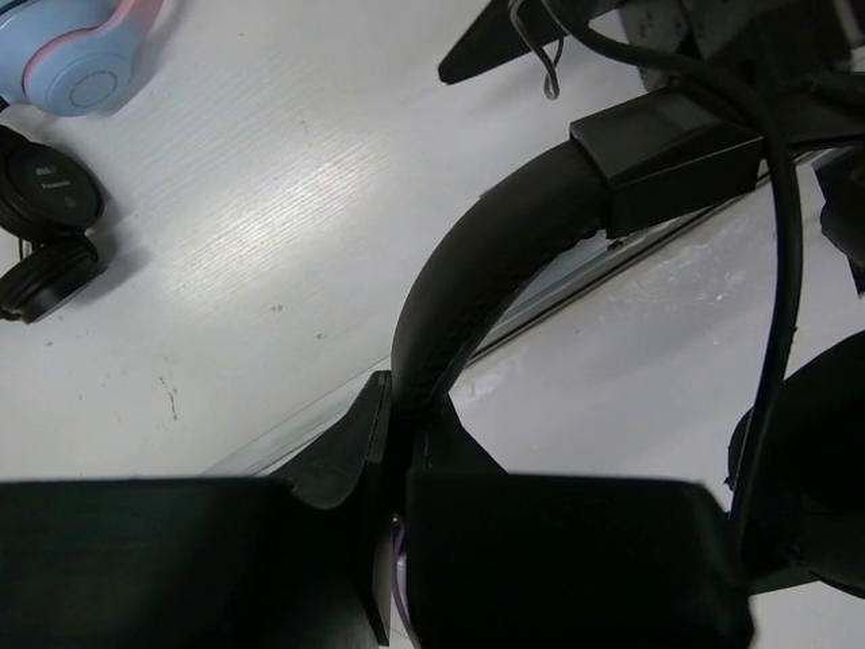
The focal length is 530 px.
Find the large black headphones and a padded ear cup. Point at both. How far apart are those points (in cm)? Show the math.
Large black headphones: pixel (52, 202), depth ~ 35.2 cm
Padded ear cup: pixel (43, 283), depth ~ 35.2 cm
Difference across the image ~ 5.5 cm
Depth difference = 35.2 - 35.2 = 0.0 cm
Straight-line distance = sqrt(difference across the image**2 + depth difference**2) = sqrt(5.5**2 + 0.0**2) = 5.5 cm
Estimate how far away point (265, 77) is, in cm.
38.2
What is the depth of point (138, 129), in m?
0.388
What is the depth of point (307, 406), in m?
0.454
